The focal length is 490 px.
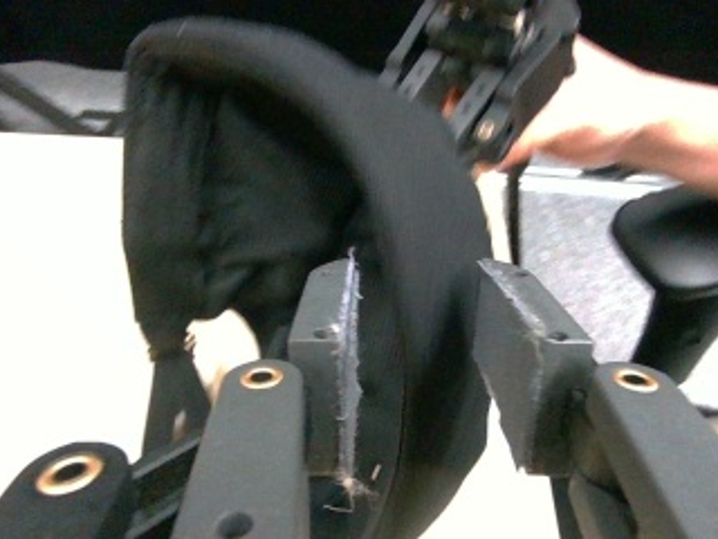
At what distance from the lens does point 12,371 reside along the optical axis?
0.957 ft

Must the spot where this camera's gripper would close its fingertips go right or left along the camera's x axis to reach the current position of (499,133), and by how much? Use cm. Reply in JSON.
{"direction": "right", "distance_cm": 4.4}

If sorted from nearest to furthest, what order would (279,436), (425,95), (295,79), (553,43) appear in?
1. (279,436)
2. (295,79)
3. (553,43)
4. (425,95)

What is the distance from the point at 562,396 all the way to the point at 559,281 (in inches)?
47.20

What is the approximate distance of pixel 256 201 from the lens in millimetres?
201

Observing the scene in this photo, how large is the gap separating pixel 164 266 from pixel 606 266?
1237 mm

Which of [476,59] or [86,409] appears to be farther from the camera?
[86,409]

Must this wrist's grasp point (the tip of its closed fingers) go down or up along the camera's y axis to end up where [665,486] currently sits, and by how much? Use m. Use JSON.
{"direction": "down", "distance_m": 0.016}

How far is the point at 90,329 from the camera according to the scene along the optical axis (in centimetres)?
31.1

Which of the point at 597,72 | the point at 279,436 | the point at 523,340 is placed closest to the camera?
the point at 279,436

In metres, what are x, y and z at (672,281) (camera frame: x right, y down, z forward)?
(0.225, 0.009, 0.340)

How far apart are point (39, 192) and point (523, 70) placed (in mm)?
372

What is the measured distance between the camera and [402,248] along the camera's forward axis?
0.097 m

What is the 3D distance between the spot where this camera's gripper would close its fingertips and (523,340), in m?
0.036

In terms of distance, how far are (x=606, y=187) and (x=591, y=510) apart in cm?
152.9

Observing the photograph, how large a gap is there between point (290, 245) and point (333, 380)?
133mm

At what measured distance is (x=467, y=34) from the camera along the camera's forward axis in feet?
0.703

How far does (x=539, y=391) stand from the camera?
0.247 ft

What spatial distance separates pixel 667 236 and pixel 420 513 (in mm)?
331

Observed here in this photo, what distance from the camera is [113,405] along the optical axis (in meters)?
0.280

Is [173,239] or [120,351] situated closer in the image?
[173,239]

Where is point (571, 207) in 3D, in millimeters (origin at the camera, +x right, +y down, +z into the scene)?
(595, -173, 1341)

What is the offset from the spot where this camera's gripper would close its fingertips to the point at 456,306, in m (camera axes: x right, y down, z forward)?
(0.012, 0.003, 0.014)

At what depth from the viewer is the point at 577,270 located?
120.3 centimetres

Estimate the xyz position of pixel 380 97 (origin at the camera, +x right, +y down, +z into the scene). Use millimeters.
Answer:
(6, -47, 133)

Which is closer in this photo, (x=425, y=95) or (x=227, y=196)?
(x=227, y=196)

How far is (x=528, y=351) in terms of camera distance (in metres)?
0.077
